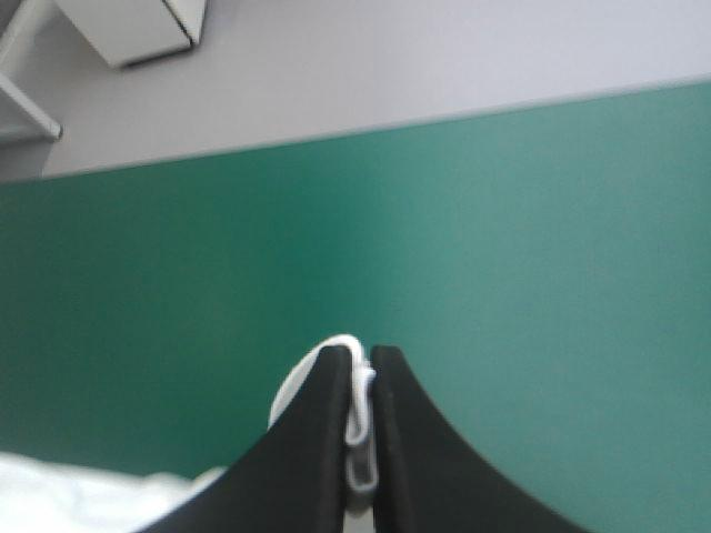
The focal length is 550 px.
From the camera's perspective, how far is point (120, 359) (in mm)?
371

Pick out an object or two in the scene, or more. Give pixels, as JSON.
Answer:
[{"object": "thin hem", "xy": [359, 410]}]

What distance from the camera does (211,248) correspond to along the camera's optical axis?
397 mm

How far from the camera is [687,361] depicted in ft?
0.878

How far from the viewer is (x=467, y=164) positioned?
0.368 m

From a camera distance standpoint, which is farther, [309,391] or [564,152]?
[564,152]

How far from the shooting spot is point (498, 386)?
0.944 ft

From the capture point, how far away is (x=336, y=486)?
0.071 m

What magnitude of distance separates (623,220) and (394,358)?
0.256 meters

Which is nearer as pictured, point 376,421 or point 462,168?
point 376,421

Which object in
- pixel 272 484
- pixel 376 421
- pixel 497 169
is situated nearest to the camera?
pixel 272 484

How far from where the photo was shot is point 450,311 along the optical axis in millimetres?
317

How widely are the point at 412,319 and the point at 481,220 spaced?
0.077 m

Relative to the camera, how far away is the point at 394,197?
37.2cm

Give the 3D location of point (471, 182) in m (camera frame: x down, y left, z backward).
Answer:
(-0.038, -0.077, -0.360)

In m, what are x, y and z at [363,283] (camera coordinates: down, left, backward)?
(0.027, -0.006, -0.344)

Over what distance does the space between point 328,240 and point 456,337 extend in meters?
0.111

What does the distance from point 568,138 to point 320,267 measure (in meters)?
0.181
